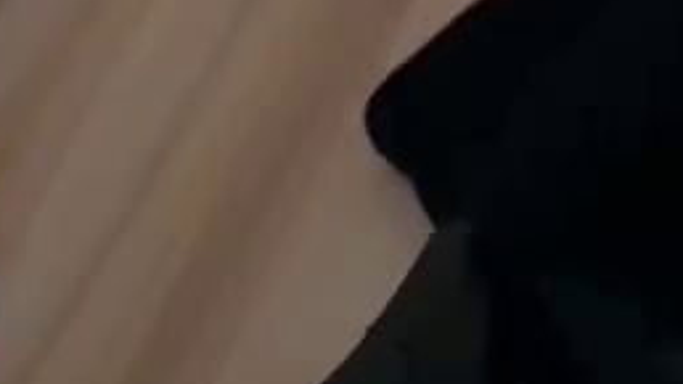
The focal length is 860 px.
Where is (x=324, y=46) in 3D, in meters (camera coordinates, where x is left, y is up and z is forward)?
(0.005, 0.045, 0.261)

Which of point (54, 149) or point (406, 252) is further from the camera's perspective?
point (54, 149)

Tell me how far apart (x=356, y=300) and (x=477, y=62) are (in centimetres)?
7.4

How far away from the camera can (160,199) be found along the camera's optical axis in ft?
0.857

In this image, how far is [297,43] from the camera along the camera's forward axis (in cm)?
26.4

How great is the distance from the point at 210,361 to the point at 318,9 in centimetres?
10.9

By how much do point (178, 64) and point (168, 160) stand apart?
32 millimetres

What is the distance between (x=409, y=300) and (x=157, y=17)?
0.223 meters

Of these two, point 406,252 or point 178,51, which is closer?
point 406,252

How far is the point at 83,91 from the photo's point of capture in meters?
0.284

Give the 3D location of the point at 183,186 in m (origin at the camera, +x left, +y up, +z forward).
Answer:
(0.046, 0.002, 0.260)

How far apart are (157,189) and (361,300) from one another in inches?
2.91

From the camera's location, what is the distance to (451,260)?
9.4cm

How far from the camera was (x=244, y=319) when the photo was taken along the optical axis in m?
0.240

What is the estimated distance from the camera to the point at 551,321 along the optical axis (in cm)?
8.1

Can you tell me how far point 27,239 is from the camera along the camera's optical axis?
0.271 m

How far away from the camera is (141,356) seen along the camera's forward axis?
0.246 m

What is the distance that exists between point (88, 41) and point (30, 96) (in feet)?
0.085

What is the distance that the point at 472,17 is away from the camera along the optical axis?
24.5cm

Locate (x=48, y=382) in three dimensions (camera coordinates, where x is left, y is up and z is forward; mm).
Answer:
(80, -52, 252)
